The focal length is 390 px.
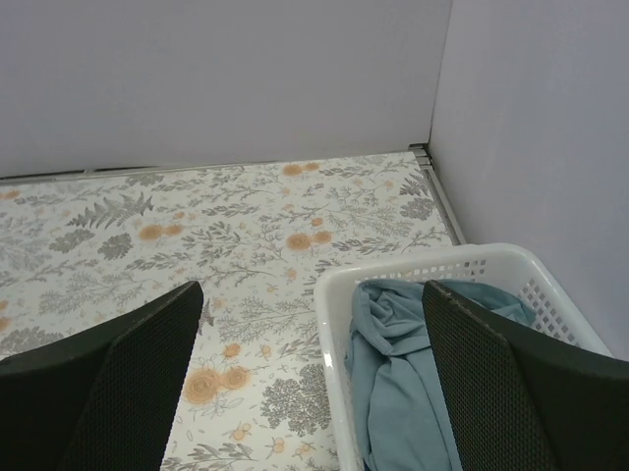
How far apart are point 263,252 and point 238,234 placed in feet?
0.219

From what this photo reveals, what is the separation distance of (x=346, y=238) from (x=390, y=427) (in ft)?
1.101

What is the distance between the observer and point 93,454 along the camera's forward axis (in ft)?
0.256

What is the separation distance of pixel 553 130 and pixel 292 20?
1.488 ft

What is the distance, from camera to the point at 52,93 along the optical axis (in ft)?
2.369

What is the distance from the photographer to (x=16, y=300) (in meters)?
0.580

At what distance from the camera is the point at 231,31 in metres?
0.659

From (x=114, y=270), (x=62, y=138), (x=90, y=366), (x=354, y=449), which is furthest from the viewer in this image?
(x=62, y=138)

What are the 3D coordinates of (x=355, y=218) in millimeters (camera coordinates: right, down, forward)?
(70, -37, 666)

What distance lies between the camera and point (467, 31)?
0.603 m

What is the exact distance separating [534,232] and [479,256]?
0.275 ft

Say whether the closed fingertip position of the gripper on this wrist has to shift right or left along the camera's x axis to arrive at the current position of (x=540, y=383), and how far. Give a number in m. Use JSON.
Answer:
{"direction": "right", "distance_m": 0.043}

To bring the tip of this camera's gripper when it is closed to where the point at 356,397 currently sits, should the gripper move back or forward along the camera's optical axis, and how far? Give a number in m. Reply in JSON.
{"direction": "forward", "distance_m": 0.230}

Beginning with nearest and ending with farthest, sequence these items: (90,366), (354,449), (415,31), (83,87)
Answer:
1. (90,366)
2. (354,449)
3. (415,31)
4. (83,87)

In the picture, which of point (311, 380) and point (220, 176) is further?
point (220, 176)

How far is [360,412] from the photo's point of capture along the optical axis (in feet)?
1.202

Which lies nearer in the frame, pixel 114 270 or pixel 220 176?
pixel 114 270

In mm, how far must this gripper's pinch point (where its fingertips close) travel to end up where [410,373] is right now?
268

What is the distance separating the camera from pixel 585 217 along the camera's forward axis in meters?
0.389

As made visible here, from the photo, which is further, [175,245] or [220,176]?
[220,176]

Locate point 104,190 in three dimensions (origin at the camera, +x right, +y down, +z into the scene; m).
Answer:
(-0.419, -0.098, 0.765)

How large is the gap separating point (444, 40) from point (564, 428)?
2.472 feet

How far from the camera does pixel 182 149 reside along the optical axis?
81.8cm

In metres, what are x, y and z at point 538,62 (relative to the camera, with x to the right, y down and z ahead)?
(0.258, -0.206, 0.441)

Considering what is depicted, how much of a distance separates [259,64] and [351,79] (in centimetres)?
17.2

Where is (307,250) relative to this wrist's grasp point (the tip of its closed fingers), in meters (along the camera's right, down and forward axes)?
(-0.011, -0.002, 0.470)

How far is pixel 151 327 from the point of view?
0.339 ft
